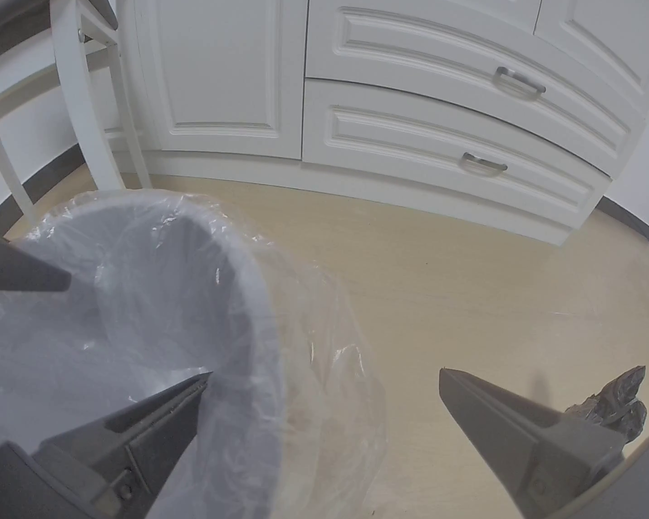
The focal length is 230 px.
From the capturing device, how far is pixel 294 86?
39.4cm

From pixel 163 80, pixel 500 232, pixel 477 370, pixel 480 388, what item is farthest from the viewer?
pixel 500 232

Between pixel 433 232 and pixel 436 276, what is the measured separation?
135 millimetres

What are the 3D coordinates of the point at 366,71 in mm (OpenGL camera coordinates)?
(75, 340, -353)

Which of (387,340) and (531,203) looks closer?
(387,340)

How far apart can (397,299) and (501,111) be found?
0.419 metres

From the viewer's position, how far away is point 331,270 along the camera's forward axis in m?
0.416

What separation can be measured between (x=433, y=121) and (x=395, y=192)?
0.187 m

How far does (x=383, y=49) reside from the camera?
0.317 meters

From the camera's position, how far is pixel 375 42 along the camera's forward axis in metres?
0.312

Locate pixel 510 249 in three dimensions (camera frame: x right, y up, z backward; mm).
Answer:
(472, 24, -500)

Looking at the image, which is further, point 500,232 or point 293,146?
point 500,232

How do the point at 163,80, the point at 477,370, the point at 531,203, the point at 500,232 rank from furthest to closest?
the point at 500,232, the point at 531,203, the point at 163,80, the point at 477,370

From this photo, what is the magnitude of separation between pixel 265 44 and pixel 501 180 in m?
0.574

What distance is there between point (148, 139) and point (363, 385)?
76.3 cm

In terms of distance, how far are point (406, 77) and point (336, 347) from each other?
1.541 ft

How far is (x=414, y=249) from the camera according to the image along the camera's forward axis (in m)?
0.469

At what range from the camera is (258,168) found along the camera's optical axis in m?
0.554

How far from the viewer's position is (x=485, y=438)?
56 mm

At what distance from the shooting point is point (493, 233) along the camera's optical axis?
0.537 metres

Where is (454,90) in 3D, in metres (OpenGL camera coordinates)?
(0.238, 0.311, -0.341)

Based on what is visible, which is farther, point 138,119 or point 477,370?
point 138,119

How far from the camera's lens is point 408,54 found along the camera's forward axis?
31.5cm
